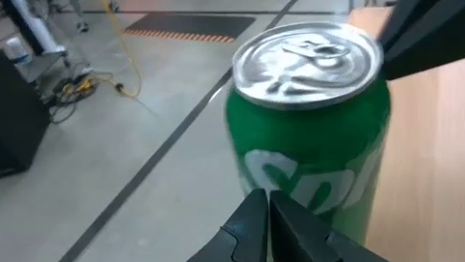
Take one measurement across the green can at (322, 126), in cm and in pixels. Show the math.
Real size: about 5.7 cm
Edge pixels: (224, 108), (385, 139)
Size in the image = sqrt((385 - 224)^2 + (139 - 108)^2) = 164 px
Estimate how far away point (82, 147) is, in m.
1.981
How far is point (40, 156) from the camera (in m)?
1.996
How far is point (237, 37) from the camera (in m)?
2.667
